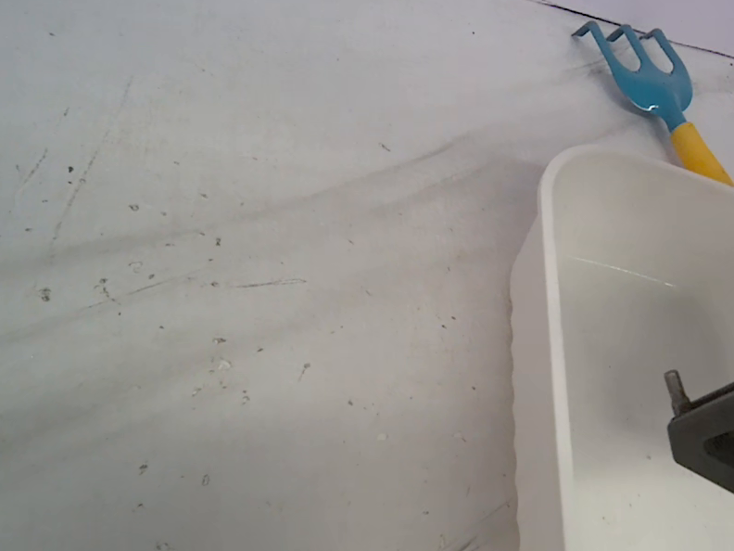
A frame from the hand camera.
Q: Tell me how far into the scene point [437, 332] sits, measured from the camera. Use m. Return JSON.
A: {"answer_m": 0.291}
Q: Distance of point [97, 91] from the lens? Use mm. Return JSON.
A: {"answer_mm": 336}
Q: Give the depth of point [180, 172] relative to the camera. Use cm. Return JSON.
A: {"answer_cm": 31.7}
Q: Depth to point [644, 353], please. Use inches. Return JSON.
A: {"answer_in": 12.1}
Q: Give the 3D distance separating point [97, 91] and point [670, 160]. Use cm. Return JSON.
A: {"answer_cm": 34.8}
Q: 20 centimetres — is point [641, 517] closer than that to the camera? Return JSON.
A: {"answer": false}
